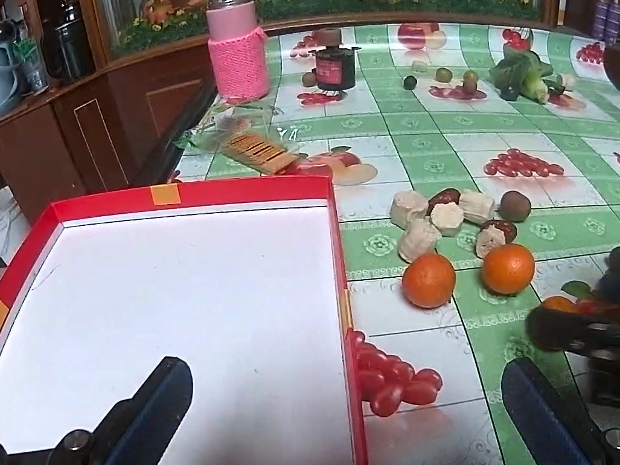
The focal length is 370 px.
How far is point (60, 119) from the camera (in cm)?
98.9
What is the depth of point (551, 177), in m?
0.324
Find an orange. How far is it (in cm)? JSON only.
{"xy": [429, 277], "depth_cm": 20.8}
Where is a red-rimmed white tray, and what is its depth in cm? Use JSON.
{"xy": [224, 277], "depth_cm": 23.7}
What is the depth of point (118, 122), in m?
1.193
